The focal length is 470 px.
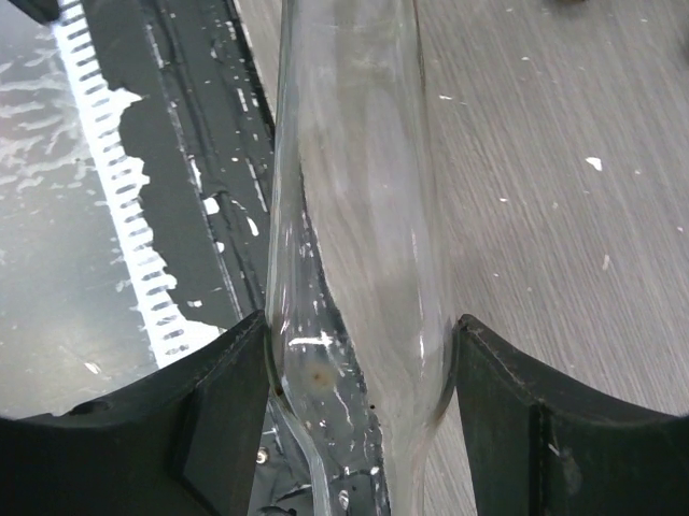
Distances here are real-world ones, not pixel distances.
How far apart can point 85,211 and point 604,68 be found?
1.211ft

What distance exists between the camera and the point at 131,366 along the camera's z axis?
0.335m

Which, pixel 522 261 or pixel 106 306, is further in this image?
pixel 106 306

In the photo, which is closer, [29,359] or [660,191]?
[660,191]

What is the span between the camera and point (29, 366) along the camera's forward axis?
34.7 centimetres

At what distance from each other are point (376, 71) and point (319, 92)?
21 mm

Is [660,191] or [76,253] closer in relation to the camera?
[660,191]

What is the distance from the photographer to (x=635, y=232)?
0.940 ft

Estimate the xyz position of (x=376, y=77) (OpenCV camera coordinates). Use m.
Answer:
(0.011, -0.060, 0.156)

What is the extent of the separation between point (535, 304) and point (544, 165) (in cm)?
9.2

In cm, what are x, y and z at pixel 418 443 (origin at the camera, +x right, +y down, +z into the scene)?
(2.0, 5.1, 12.6)

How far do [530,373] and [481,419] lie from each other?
0.019 m

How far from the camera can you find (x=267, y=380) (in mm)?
130

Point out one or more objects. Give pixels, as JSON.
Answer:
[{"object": "clear bottle", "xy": [356, 160]}]

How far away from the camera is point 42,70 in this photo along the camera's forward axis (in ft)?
1.156

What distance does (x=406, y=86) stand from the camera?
0.156 metres

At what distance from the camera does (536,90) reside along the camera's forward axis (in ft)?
0.981

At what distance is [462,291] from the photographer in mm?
303
